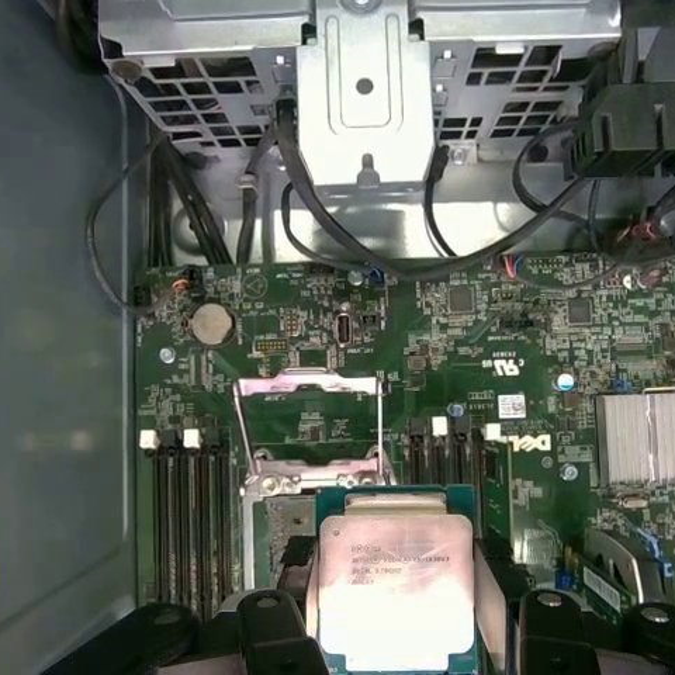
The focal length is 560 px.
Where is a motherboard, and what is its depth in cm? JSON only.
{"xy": [589, 408], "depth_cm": 27.1}
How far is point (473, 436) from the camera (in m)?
0.266
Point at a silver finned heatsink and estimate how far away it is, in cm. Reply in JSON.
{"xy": [648, 439], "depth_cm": 26.0}
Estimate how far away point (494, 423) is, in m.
0.271
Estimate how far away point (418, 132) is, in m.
0.198
